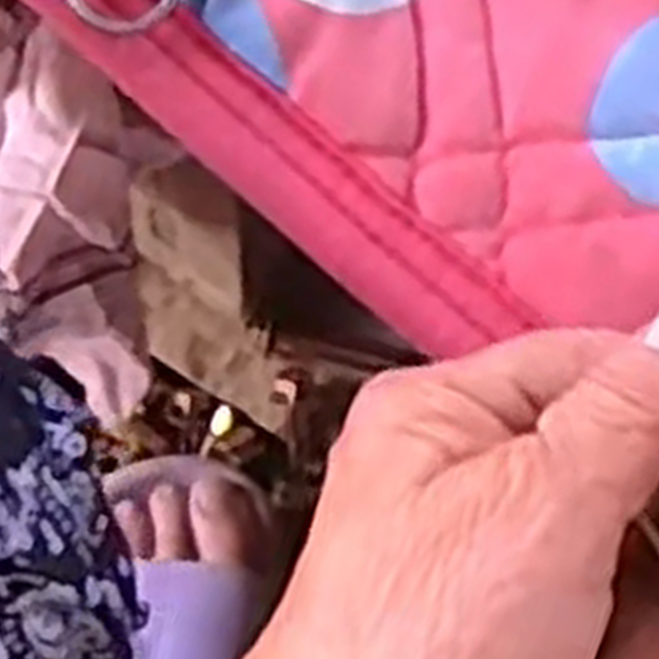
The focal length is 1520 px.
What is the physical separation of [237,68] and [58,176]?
0.119 meters

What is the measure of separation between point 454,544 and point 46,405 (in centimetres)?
12.1

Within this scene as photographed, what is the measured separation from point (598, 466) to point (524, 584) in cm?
2.3

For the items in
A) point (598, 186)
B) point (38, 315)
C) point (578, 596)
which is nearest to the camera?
point (578, 596)

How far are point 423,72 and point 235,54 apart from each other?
41 mm

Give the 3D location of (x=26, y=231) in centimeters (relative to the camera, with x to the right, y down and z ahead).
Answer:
(-8.8, -2.8, 44.1)

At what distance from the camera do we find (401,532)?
24.3cm

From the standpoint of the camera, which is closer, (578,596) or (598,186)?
(578,596)

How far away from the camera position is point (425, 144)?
328 millimetres

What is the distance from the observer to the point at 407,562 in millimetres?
240

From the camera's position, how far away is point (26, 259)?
444 millimetres

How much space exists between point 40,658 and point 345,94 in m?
0.130

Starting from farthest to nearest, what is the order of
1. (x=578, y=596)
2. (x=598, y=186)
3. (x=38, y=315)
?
(x=38, y=315)
(x=598, y=186)
(x=578, y=596)

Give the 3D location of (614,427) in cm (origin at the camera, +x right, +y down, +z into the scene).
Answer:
(4.6, 1.6, 25.0)

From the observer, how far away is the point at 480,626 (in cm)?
23.4

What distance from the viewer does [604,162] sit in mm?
319

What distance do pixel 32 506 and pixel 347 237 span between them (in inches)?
3.39

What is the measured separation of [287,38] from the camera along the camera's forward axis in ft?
1.064

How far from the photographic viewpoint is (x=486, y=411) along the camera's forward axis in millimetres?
262

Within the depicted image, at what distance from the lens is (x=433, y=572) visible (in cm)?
23.8

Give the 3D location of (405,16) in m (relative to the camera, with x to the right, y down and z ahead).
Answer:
(0.017, -0.068, 0.327)
